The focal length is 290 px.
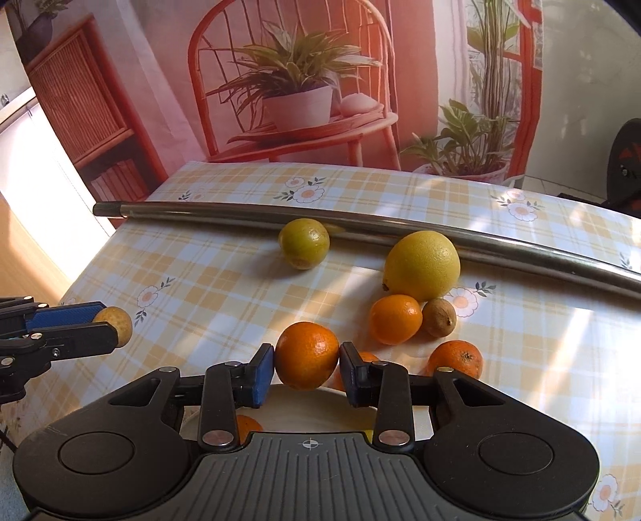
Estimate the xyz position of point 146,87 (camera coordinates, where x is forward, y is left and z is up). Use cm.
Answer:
(42.2, 30.8, 37.0)

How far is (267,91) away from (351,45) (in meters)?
0.191

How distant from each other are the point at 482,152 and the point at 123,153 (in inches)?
34.71

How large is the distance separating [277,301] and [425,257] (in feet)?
0.435

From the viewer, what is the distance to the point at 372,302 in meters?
0.244

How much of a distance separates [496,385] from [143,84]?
2.227 feet

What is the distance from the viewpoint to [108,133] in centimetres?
45.9

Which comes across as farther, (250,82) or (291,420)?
(250,82)

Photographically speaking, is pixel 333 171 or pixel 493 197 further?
pixel 333 171

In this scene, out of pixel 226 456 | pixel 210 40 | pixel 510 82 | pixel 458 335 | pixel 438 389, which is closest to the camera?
pixel 226 456

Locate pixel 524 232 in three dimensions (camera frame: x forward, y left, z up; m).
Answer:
(0.253, -0.231, 0.051)

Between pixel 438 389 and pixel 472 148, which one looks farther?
pixel 472 148

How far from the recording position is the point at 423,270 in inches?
7.99

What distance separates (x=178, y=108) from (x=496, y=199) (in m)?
0.567

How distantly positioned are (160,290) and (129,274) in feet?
0.243

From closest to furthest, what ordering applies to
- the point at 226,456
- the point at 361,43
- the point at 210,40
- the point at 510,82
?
the point at 226,456 → the point at 210,40 → the point at 361,43 → the point at 510,82

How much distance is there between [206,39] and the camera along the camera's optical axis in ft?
1.261

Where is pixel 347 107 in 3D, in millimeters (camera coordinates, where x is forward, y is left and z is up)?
(544, -85, 358)

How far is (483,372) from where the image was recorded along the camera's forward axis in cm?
18.3

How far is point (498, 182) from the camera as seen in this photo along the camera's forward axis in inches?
28.95

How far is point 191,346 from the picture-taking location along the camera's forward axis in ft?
0.828

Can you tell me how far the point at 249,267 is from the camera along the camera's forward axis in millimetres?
301

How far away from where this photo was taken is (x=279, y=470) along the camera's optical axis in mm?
48
